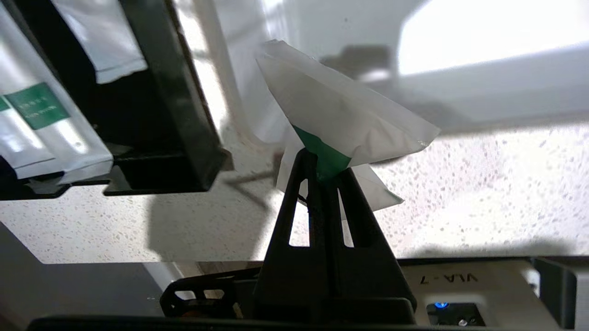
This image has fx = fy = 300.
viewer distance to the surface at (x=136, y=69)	0.203 meters
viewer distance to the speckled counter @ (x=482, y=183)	0.232 meters
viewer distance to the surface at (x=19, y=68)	0.201 meters
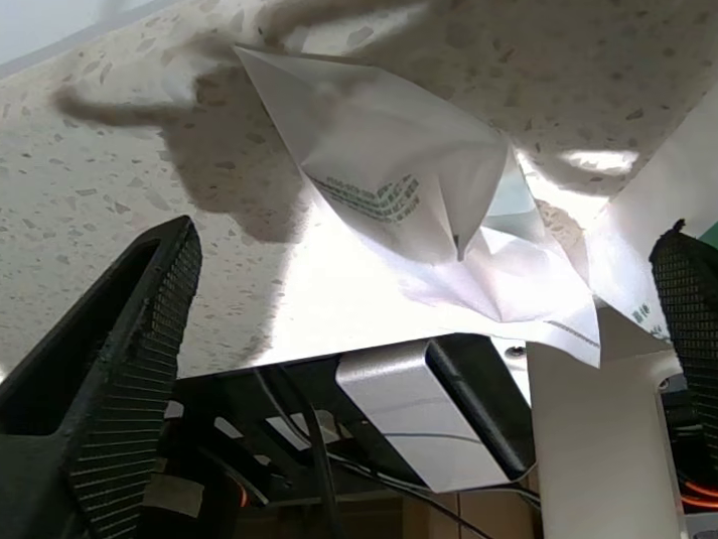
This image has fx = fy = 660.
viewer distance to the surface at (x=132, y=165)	0.146 meters
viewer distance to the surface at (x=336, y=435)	0.402 meters
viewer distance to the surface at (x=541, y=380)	0.272 meters
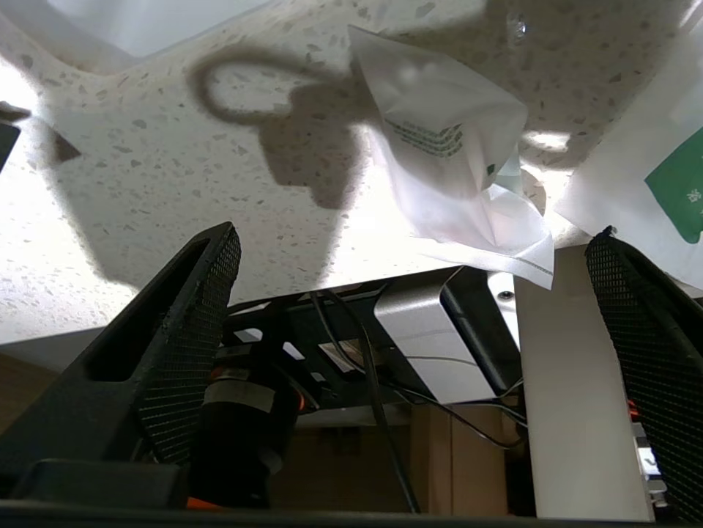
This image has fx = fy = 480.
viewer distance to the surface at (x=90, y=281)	0.263 meters
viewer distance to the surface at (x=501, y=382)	0.394 meters
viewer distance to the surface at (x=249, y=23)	0.135 meters
